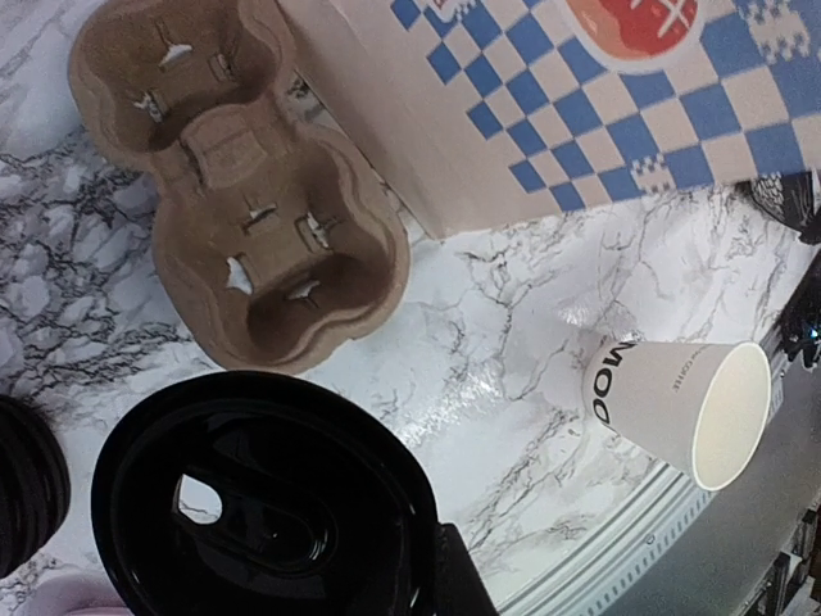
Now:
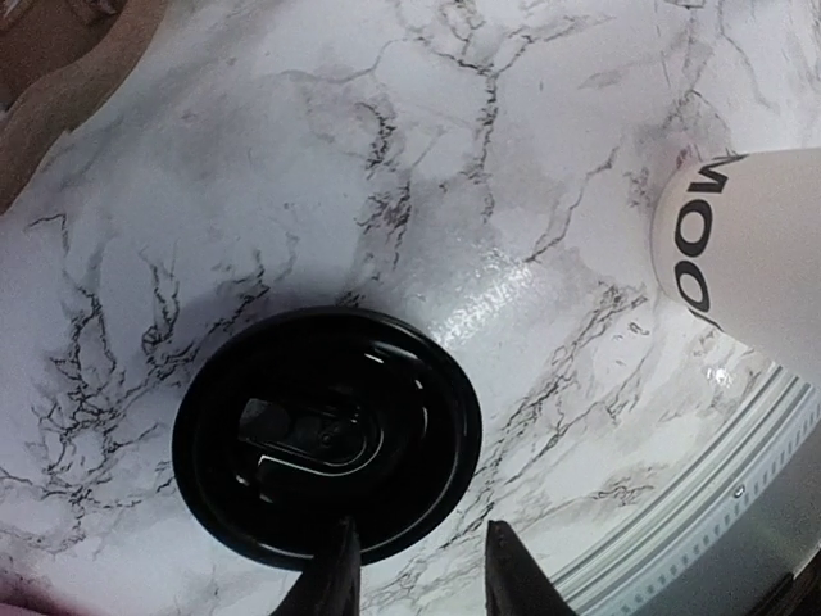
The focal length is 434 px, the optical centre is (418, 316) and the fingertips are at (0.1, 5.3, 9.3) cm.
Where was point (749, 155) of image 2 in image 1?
[637, 344]
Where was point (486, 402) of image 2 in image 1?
[492, 469]
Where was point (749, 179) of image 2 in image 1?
[633, 360]
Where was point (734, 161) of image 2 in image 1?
[628, 347]
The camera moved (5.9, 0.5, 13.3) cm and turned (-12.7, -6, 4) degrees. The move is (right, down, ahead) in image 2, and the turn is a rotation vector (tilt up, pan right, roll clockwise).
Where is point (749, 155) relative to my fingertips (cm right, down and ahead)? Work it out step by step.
Match in image 1: (637, 344)
Lens distortion: too large to triangulate
Depth by eye ≈ 10.7 cm
Right of the camera ≈ 10.9 cm
Down from the camera ≈ -5.3 cm
Offset = (right, down, depth) − fingertips = (10.9, -5.3, 10.7) − (0.1, 5.3, 9.3) = (10.8, -10.6, 1.4) cm
Between the fingers? no
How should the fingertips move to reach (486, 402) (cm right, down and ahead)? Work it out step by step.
Match in image 1: (492, 469)
Lens distortion: too large to triangulate
Depth by eye ≈ 14.7 cm
Right of the camera = (x − centre x) × depth ÷ focal length = (486 − 418) × 14.7 ÷ 434 = 2.3 cm
Down from the camera = (y − centre y) × depth ÷ focal length = (402 − 316) × 14.7 ÷ 434 = 2.9 cm
Offset = (right, down, depth) − fingertips = (2.3, 2.9, 14.7) − (0.1, 5.3, 9.3) = (2.2, -2.4, 5.4) cm
Between the fingers? no
